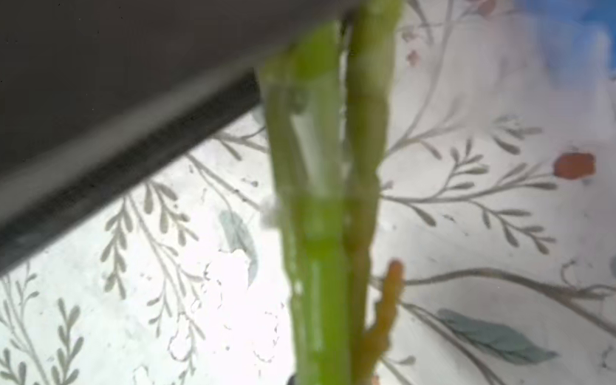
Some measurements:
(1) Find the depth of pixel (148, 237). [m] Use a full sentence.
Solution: Pixel (148, 237) lies at roughly 0.155 m from the camera.
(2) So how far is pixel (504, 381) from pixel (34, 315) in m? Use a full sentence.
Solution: The vector from pixel (504, 381) to pixel (34, 315) has a length of 0.144 m.
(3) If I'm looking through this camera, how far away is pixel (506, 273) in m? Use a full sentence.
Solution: Along the camera's viewing axis, pixel (506, 273) is 0.127 m out.
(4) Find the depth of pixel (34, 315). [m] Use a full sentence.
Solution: The camera sees pixel (34, 315) at a depth of 0.170 m.
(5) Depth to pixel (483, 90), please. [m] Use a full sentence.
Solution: The camera sees pixel (483, 90) at a depth of 0.123 m.
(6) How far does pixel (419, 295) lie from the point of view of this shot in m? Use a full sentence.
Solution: The distance between the camera and pixel (419, 295) comes out to 0.134 m.
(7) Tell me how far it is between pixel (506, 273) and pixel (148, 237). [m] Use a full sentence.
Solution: The distance from pixel (506, 273) to pixel (148, 237) is 0.102 m.
